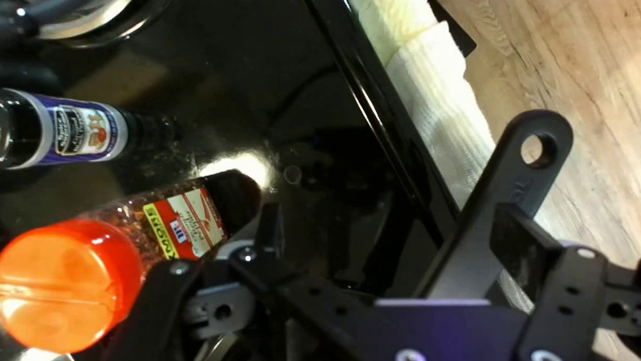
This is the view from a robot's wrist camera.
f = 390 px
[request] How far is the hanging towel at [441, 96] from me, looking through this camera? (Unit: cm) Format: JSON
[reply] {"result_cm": 35.4}
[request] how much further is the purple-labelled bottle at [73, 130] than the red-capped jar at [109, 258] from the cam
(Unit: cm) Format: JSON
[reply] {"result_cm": 7.7}
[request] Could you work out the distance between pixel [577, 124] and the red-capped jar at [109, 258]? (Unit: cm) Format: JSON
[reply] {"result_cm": 136.5}
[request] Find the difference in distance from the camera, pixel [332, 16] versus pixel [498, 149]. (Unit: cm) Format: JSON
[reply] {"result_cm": 9.0}
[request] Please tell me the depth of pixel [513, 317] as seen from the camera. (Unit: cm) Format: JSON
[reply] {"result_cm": 9.4}
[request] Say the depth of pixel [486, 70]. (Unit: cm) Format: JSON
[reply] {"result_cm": 119.2}
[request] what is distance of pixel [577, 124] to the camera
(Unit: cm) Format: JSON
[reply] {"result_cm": 119.1}
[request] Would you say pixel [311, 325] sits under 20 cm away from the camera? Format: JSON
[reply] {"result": true}
